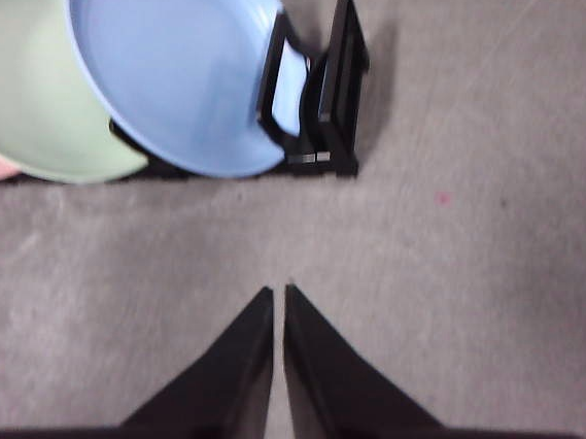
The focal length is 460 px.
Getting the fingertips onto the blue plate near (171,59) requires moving 78mm left, 38mm up and 249mm forward.
